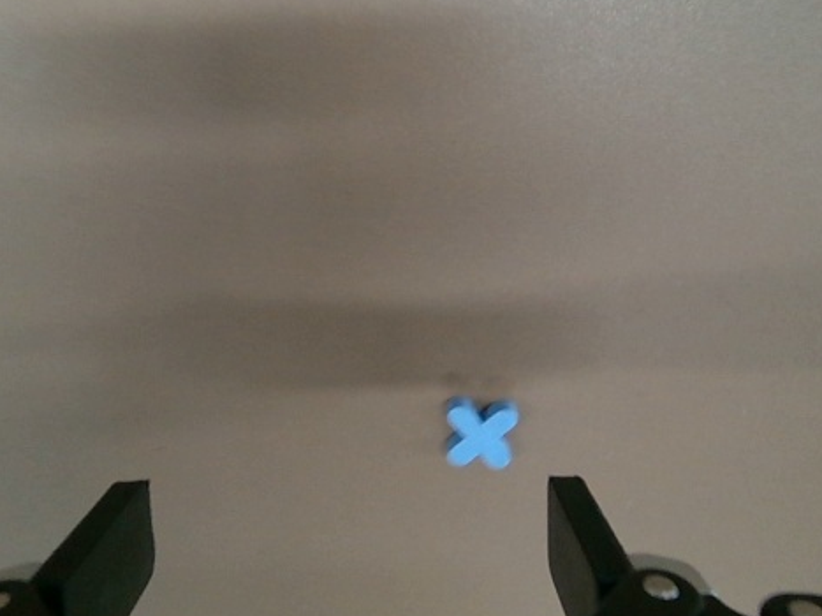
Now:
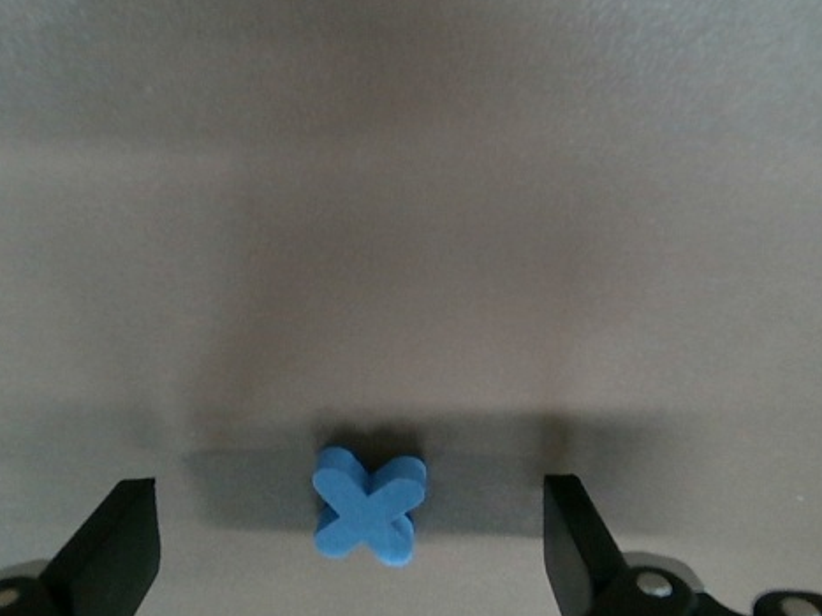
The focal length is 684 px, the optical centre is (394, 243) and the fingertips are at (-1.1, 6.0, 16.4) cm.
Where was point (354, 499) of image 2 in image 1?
[473, 427]
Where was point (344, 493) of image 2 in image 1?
[466, 424]
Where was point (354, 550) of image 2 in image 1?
[471, 461]
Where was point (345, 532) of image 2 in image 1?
[468, 448]
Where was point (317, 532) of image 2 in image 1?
[451, 448]
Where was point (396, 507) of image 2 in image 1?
[499, 429]
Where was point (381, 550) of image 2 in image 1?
[491, 456]
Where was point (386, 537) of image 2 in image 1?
[494, 449]
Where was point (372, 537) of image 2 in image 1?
[485, 449]
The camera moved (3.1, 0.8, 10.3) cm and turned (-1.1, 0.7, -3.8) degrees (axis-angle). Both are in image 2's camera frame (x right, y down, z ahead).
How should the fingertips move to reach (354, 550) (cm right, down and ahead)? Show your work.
In image 1: (471, 461)
Lens distortion: small
Corrected for the turn = (471, 461) rotated by (1.1, -0.7, 3.8) degrees = (448, 451)
Parallax in y = 451 - 550 = -99 px
Pixels from centre = 451 - 243 = 208 px
Depth = (focal length × move down - pixels from centre × move ahead) / parallax = (684 × 0.8 - 208 × 10.3) / (-99) = (547.2 - 2142.4) / (-99) = -1595.2 / (-99) = 16.1 cm
Right of the camera = (x - centre x) × depth / focal length = (354 - 394) × 16.1 / 684 = -0.9 cm
Down from the camera = (y - centre y) × depth / focal length = (550 - 243) × 16.1 / 684 = 7.2 cm
From the fingertips = (right, down, depth) - fingertips = (-0.9, 7.2, 16.1) - (-1.1, 6.0, 16.4) = (0.2, 1.2, -0.3) cm
Between the fingers? maybe
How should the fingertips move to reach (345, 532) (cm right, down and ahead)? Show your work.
In image 1: (468, 448)
Lens distortion: small
Corrected for the turn = (468, 448) rotated by (1.1, -0.7, 3.8) degrees = (446, 438)
Parallax in x = 446 - 345 = 101 px
Pixels from centre = 446 - 394 = 52 px
Depth = (focal length × move right - pixels from centre × move ahead) / parallax = (684 × 3.1 - 52 × 10.3) / 101 = (2120.4 - 535.6) / 101 = 1584.8 / 101 = 15.7 cm
Right of the camera = (x - centre x) × depth / focal length = (345 - 394) × 15.7 / 684 = -1.1 cm
Down from the camera = (y - centre y) × depth / focal length = (532 - 243) × 15.7 / 684 = 6.6 cm
From the fingertips = (right, down, depth) - fingertips = (-1.1, 6.6, 15.7) - (-1.1, 6.0, 16.4) = (0.0, 0.6, -0.7) cm
Between the fingers? yes
